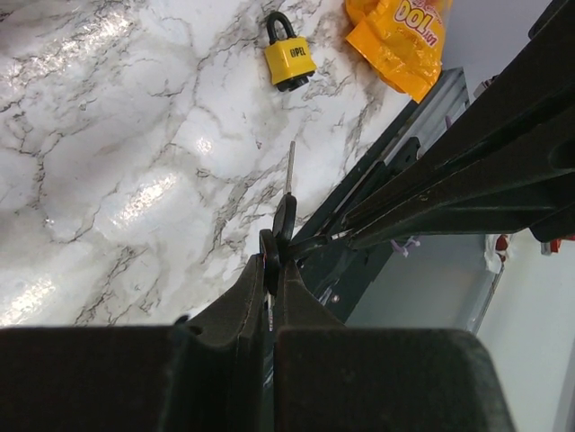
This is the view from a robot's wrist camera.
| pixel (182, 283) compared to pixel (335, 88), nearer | pixel (182, 283) |
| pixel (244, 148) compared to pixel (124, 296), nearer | pixel (124, 296) |
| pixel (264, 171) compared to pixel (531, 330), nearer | pixel (264, 171) |
